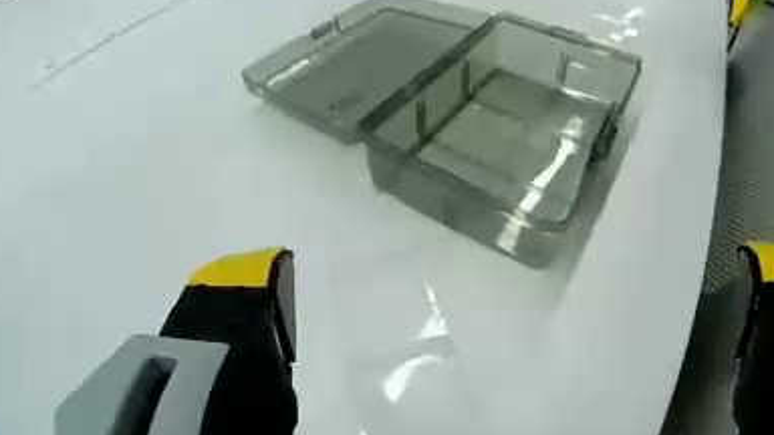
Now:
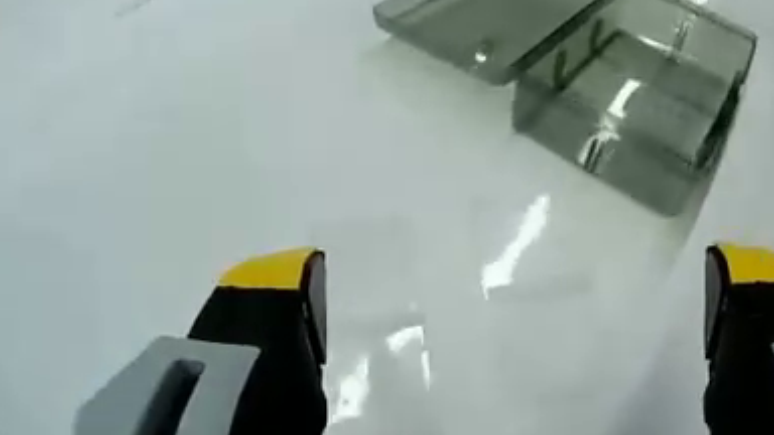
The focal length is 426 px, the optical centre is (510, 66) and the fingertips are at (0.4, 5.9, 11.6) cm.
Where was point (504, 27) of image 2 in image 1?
[370, 80]
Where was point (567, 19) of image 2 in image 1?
[427, 66]
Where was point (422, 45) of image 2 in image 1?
[288, 108]
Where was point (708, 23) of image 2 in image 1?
[588, 51]
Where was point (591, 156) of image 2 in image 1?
[456, 210]
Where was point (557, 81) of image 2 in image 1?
[421, 133]
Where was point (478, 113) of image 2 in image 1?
[340, 174]
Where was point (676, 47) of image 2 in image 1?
[559, 80]
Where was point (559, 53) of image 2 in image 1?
[418, 104]
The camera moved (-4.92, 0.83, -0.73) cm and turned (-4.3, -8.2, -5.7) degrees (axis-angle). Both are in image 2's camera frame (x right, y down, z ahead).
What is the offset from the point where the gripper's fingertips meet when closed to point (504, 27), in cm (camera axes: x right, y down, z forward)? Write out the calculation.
Same point in image 1: (370, 80)
Lens distortion: too large to triangulate
Depth ~ 29.1 cm
Right of the camera = (x - centre x) * depth / focal length = (504 - 510) * 29.1 / 426 = -0.4 cm
Down from the camera = (y - centre y) * depth / focal length = (27 - 66) * 29.1 / 426 = -2.7 cm
From the fingertips = (right, down, depth) - fingertips = (-0.4, -2.7, 29.1) - (0.4, 5.9, 11.6) = (-0.8, -8.6, 17.5) cm
If I closed now, would that point be between the fingertips? no
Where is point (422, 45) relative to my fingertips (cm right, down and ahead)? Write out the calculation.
Same point in image 1: (288, 108)
Lens distortion: too large to triangulate
Depth ~ 26.6 cm
Right of the camera = (x - centre x) * depth / focal length = (422 - 510) * 26.6 / 426 = -5.5 cm
Down from the camera = (y - centre y) * depth / focal length = (45 - 66) * 26.6 / 426 = -1.3 cm
From the fingertips = (right, down, depth) - fingertips = (-5.5, -1.3, 26.6) - (0.4, 5.9, 11.6) = (-5.9, -7.2, 15.0) cm
If I closed now, would that point be between the fingertips? no
